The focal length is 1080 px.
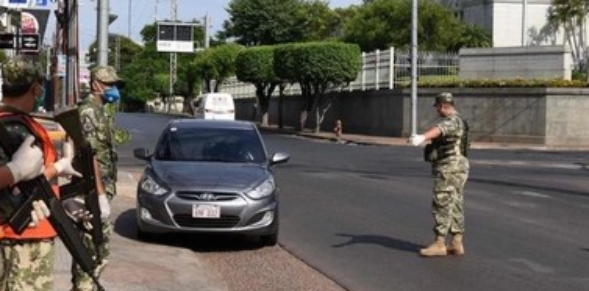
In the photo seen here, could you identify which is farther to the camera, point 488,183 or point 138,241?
point 488,183

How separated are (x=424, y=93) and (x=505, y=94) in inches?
155

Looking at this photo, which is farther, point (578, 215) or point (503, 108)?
point (503, 108)

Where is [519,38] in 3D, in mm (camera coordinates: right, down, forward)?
(14366, -6832, 68711)

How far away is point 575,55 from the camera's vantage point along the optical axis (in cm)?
4969

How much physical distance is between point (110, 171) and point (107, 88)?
2.05 feet

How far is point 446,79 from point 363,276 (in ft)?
118

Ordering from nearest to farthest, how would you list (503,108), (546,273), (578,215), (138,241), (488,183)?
(546,273) < (138,241) < (578,215) < (488,183) < (503,108)

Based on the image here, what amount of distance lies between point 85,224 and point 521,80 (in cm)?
3885

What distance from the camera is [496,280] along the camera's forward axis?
10.0 m

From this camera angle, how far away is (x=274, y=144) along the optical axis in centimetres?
3832

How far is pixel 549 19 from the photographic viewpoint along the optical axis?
67.2 meters

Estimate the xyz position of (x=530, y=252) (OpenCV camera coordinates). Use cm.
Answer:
(261, 118, 1193)

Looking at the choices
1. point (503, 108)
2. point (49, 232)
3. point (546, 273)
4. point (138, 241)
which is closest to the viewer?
point (49, 232)

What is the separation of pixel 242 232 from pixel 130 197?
5.73 meters

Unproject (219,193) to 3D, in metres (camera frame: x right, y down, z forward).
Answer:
(-0.82, 0.52, 11.88)

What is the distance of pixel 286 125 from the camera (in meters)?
61.4

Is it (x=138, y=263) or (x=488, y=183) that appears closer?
(x=138, y=263)

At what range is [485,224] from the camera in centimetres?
1451

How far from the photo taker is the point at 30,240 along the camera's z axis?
16.8 feet

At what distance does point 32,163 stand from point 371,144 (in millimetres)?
37363

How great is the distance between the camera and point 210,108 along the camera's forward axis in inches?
1687

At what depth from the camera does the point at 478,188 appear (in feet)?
66.8
